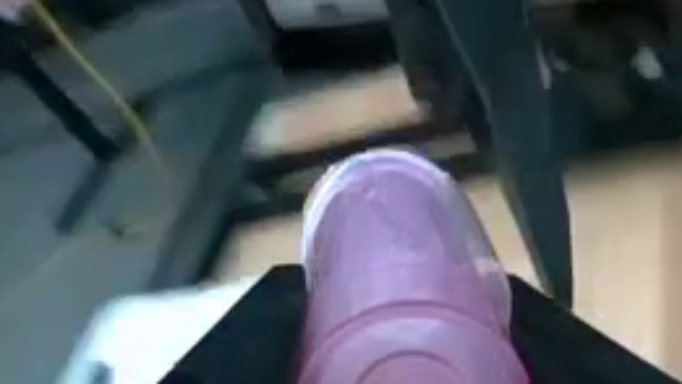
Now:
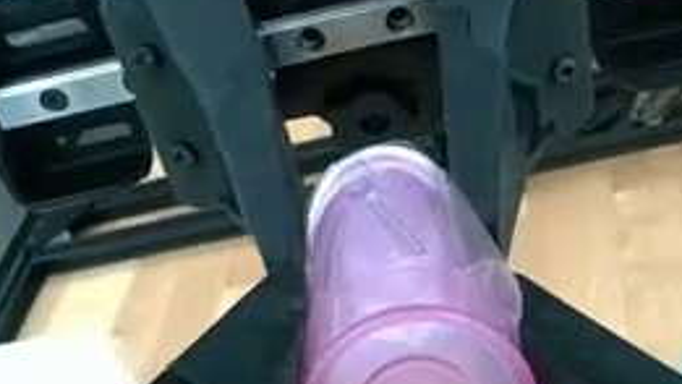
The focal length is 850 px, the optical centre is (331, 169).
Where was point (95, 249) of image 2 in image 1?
[279, 199]
